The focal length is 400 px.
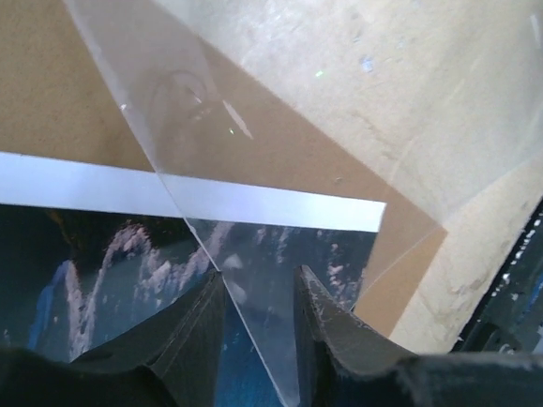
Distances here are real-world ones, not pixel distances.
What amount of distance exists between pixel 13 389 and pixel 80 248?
119 mm

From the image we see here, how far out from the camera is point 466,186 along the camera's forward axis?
0.851 feet

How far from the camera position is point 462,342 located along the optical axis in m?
0.33

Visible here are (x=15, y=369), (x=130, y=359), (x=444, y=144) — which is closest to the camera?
(x=15, y=369)

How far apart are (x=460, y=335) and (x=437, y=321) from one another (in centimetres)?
4.5

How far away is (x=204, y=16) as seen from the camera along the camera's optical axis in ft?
0.47

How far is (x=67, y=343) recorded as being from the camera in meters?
0.15

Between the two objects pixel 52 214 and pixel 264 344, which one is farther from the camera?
pixel 264 344

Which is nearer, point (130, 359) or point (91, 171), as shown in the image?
point (130, 359)

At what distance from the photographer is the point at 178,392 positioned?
7.2 centimetres

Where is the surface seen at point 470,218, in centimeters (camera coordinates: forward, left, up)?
(27.5, -13.8, -1.1)

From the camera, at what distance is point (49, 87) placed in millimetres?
124

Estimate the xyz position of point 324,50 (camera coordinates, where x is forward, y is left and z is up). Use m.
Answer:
(0.172, -0.023, 0.066)

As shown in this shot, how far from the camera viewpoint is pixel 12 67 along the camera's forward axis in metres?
0.12

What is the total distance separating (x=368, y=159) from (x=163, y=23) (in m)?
0.12

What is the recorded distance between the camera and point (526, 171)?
0.29 meters

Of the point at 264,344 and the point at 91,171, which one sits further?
the point at 264,344

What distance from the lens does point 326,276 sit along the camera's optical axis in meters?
0.21

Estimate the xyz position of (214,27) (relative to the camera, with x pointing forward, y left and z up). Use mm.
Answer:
(145, 20, 63)

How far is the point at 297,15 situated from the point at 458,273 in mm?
220

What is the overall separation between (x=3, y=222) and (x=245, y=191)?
85 millimetres

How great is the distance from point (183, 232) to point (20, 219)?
0.181ft

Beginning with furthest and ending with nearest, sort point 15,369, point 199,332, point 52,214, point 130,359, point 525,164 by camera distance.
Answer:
point 525,164
point 52,214
point 199,332
point 130,359
point 15,369
